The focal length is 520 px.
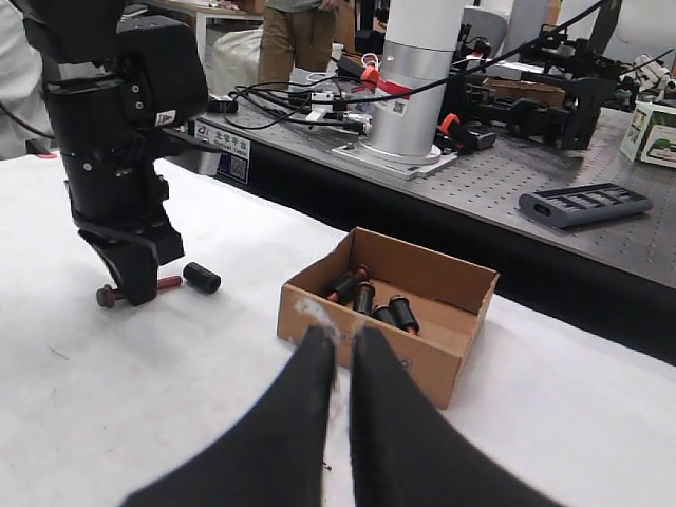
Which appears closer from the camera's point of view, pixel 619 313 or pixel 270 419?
pixel 270 419

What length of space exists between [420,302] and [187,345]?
0.733 ft

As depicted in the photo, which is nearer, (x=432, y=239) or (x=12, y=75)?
(x=432, y=239)

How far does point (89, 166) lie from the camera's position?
36.4 centimetres

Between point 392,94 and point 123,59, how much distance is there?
394 mm

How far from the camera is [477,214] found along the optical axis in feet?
1.932

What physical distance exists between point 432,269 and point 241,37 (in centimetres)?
308.4

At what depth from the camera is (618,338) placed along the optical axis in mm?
532

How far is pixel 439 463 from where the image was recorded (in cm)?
7.0

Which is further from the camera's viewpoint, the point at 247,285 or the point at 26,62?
the point at 26,62

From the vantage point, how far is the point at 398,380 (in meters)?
0.094

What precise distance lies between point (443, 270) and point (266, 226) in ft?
0.728

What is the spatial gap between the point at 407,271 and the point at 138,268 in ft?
0.819

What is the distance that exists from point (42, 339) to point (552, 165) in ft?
2.409

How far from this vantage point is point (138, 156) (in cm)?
37.7

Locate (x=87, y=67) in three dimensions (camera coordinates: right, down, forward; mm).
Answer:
(-179, -114, 361)

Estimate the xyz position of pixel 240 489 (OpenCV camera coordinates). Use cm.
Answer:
(-1.2, 3.1, 6.2)

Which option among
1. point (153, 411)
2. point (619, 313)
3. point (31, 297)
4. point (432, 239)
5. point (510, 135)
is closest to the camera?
point (153, 411)

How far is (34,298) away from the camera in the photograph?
1.408 feet

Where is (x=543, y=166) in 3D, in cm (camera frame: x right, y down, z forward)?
(31.5, -10.3, 81.8)

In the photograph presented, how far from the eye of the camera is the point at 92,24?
32.3cm

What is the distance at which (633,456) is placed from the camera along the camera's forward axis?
362 millimetres

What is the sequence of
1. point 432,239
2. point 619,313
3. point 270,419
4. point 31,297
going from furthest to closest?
point 432,239 > point 619,313 > point 31,297 > point 270,419
